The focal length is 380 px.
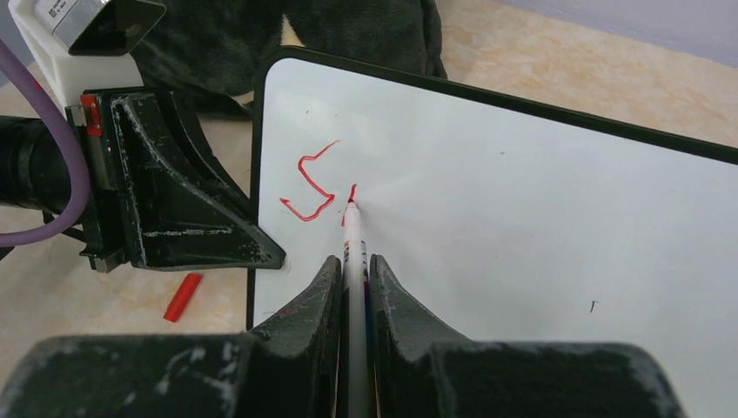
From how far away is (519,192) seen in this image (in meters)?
0.175

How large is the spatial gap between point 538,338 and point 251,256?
0.169 meters

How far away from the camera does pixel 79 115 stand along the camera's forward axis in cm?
18.1

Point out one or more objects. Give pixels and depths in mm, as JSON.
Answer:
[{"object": "marker", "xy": [352, 234], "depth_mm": 162}, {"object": "whiteboard", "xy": [523, 217], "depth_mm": 179}]

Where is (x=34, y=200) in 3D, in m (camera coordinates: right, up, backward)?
(-0.190, 0.006, -0.210)

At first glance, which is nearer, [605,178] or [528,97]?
[605,178]

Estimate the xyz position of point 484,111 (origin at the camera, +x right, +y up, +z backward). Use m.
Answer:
(0.051, 0.044, -0.166)

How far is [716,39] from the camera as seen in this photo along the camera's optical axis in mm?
418

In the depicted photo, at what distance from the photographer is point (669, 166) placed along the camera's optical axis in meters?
0.153

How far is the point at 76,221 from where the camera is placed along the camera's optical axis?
0.659 ft

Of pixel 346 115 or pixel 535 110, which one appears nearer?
pixel 535 110

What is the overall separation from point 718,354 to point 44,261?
48.9 centimetres

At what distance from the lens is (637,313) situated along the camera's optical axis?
0.593 ft

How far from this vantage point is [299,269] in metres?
0.235

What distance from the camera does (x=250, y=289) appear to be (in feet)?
0.836

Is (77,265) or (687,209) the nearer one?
(687,209)

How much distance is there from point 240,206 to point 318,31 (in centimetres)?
15.9

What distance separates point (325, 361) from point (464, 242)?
134 mm
